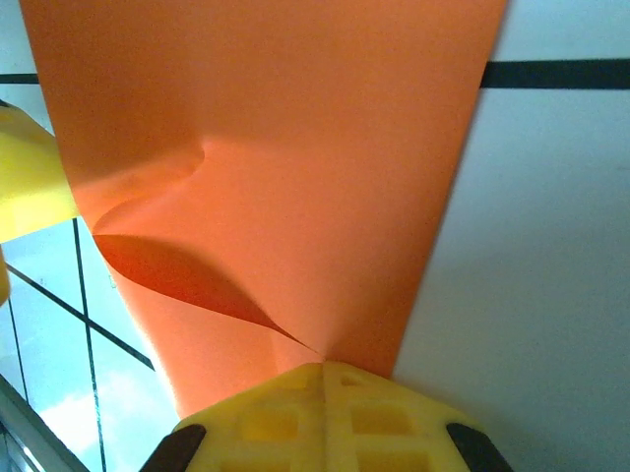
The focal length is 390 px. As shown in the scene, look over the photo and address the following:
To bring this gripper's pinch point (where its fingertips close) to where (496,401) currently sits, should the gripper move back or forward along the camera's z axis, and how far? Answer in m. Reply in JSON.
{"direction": "back", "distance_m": 0.021}

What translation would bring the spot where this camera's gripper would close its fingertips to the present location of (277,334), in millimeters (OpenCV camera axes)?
(-12, -9, 9)

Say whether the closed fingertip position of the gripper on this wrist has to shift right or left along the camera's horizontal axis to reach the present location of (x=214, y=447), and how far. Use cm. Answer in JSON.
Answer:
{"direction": "left", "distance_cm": 1.7}

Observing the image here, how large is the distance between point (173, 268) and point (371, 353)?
6.5cm

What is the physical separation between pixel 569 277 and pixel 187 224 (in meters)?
0.090

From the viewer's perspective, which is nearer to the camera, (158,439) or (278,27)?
(278,27)

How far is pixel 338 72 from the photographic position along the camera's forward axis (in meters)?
0.076

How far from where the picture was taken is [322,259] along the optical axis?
0.290 feet

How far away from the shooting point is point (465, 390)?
75mm

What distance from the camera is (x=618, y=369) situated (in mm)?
60

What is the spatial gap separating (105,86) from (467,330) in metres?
0.116

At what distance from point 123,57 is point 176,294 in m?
0.069

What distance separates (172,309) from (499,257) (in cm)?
9.6

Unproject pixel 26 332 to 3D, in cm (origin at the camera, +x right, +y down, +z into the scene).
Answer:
(-16.9, 5.4, 22.5)

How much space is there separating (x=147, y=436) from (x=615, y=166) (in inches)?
7.05

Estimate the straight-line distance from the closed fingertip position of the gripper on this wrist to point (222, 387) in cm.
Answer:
4.1

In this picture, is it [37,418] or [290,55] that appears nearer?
[290,55]

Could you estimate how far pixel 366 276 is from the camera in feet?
0.271

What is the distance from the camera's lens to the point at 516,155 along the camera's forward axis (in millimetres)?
62

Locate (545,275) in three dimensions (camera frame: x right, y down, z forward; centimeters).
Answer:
(3.8, 0.6, 6.3)

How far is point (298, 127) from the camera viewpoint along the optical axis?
3.27 inches

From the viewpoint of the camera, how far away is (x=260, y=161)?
9.2 cm

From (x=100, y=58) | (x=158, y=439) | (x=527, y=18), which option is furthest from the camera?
(x=158, y=439)

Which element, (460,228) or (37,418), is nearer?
(460,228)

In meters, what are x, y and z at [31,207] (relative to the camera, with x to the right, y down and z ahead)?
(-0.076, -0.009, 0.103)

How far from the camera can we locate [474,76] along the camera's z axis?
2.46 inches

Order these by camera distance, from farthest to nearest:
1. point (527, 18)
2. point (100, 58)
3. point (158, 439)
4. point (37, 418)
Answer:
point (37, 418)
point (158, 439)
point (100, 58)
point (527, 18)
